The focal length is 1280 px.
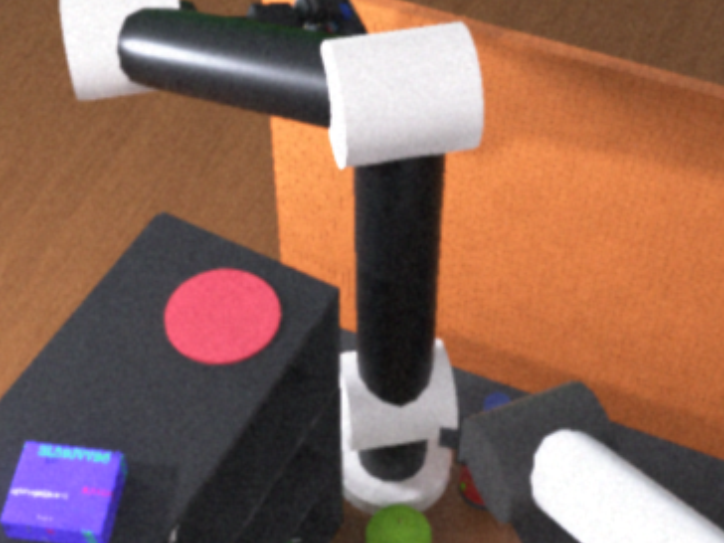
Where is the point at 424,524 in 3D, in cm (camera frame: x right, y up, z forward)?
(7.0, -28.4, 143.4)

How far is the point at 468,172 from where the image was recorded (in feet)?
5.710

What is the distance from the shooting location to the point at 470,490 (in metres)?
1.485

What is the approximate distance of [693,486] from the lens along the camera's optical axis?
1532 millimetres

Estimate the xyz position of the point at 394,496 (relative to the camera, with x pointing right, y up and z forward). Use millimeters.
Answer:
(38, -261, 1480)

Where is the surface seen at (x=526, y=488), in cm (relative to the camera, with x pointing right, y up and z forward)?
(12.4, -16.4, 96.7)

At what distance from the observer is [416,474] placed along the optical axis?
4.917 feet

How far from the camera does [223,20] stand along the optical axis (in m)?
1.208

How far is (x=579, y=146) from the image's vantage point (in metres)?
1.625

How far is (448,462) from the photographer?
151.0cm

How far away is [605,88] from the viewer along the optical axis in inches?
60.63

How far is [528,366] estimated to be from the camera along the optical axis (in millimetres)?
2014
